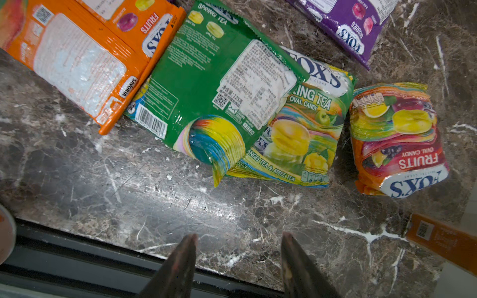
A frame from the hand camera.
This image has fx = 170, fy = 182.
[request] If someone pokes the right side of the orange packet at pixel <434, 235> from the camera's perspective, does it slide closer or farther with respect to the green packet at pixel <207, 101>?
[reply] Closer
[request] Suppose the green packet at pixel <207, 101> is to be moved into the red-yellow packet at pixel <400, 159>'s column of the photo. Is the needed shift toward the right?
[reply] Yes
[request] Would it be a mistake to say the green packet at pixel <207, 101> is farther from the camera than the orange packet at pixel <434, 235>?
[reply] Yes
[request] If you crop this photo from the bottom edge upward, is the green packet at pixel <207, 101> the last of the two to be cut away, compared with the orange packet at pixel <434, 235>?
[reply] Yes
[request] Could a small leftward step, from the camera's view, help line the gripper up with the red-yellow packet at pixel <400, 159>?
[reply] No
